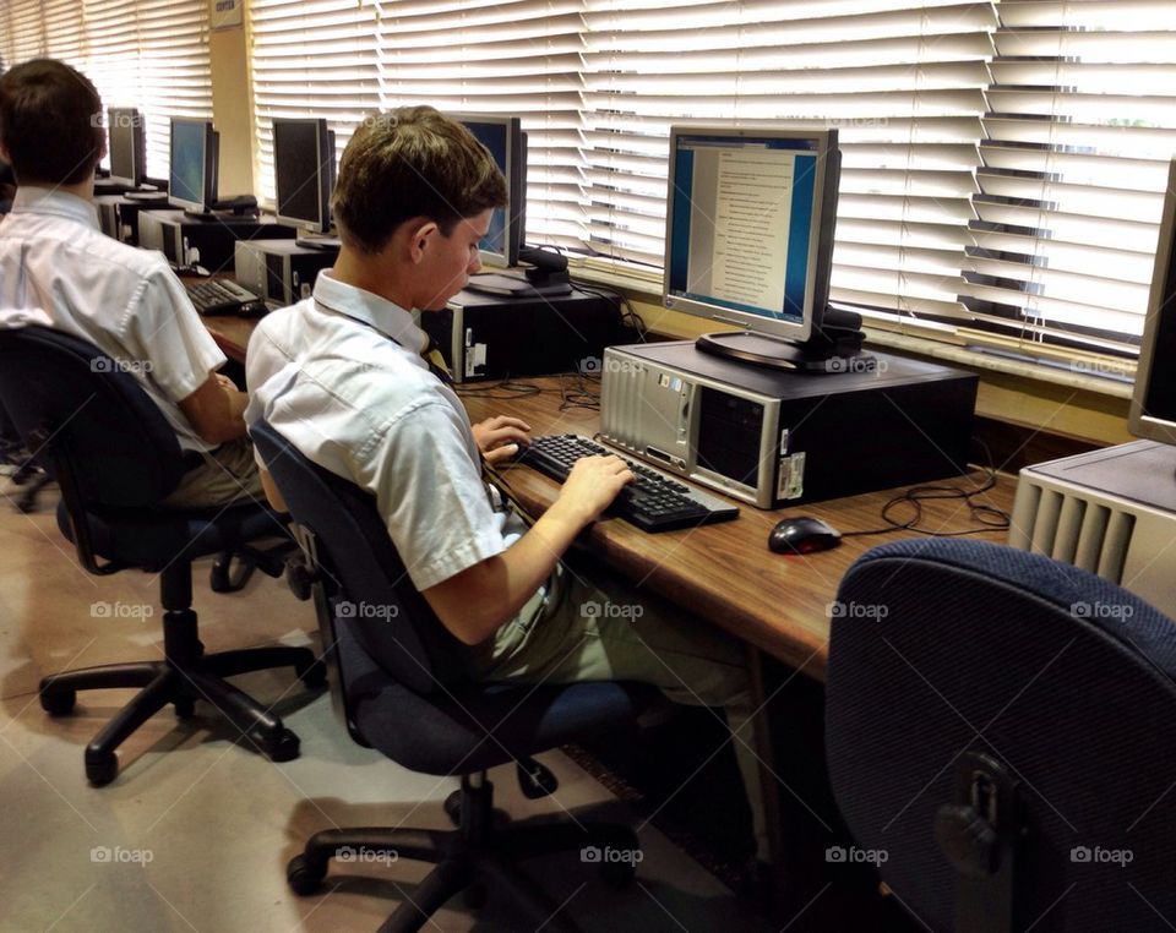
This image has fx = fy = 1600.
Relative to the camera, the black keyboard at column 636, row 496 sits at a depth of 2.49 m.
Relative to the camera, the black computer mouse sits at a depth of 2.35 m.
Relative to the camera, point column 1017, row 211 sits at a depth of 2.85 m.
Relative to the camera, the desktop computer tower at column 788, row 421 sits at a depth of 2.47 m.
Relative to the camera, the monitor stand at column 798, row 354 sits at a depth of 2.73 m.
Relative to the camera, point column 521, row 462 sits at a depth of 2.72 m.
